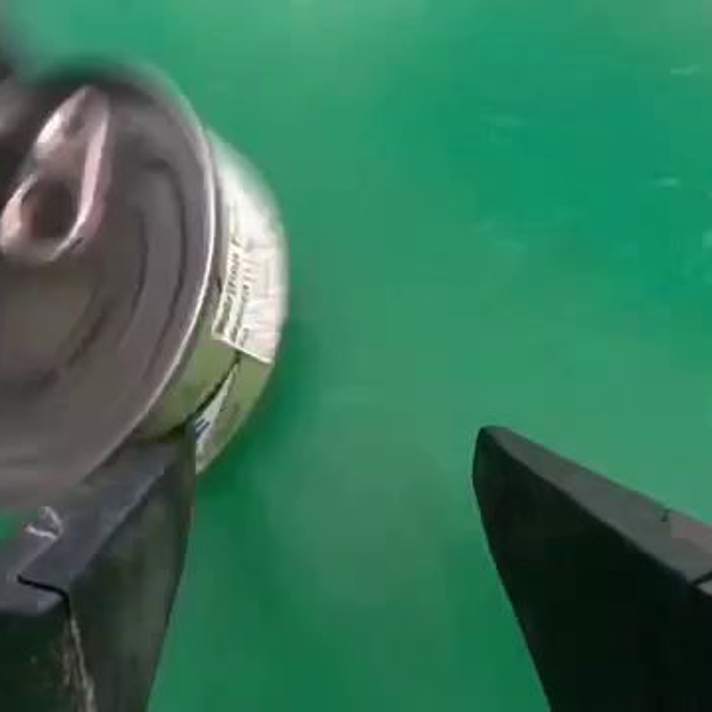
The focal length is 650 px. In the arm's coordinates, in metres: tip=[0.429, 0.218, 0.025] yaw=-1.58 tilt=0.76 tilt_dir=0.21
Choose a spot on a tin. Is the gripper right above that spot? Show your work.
Tin: pixel (222, 404)
Going straight down, the gripper lands at: (368, 499)
Gap right in the picture ≈ -0.023 m
Gap up in the picture ≈ 0.013 m
Picture right, in the arm's axes = (cos(yaw), sin(yaw)) = (cos(-1.58), sin(-1.58)) = (-0.009, -1.000)
Picture up, in the arm's axes = (-sin(yaw), cos(yaw)) = (1.000, -0.009)
Move = gap right × picture right + gap up × picture up = -0.023 × (-0.009, -1.000) + 0.013 × (1.000, -0.009) = (0.013, 0.023) m
Target = tip + move = (0.429, 0.218) + (0.013, 0.023) = (0.442, 0.241) m
Length of the move = √(0.013² + 0.023²) = 0.026 m
Lined up (within 0.02 m)? 0.026 ≥ 0.02, so no
